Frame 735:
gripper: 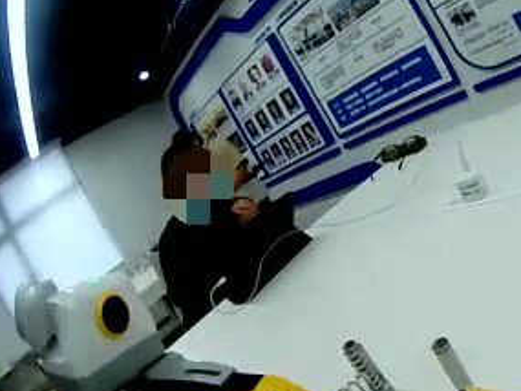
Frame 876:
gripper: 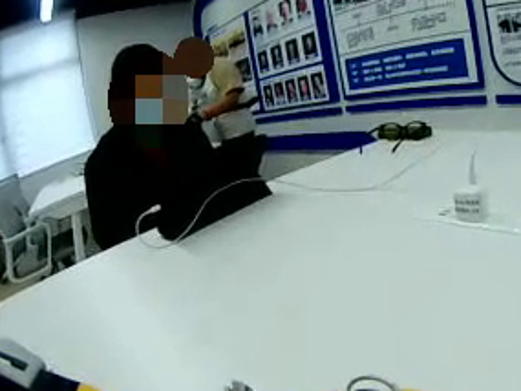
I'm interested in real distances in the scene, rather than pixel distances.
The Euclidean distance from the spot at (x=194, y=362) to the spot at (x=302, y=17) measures 3.2m.
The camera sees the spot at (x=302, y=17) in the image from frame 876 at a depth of 3.0m.
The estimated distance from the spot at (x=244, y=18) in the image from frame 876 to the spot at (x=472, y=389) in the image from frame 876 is 4.0m.
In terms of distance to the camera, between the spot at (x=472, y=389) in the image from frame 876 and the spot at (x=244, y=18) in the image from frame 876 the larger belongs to the spot at (x=244, y=18) in the image from frame 876.
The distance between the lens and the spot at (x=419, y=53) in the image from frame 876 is 2.2m.
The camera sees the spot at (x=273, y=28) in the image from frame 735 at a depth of 3.0m.
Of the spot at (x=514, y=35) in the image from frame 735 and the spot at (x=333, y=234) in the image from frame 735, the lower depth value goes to the spot at (x=333, y=234) in the image from frame 735.
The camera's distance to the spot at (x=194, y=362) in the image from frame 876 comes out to 0.3m.
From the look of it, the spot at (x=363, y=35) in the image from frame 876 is 2.5m from the camera.
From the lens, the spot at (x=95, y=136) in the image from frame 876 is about 4.4m away.
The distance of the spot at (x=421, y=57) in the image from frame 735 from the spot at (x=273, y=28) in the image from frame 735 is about 1.4m.
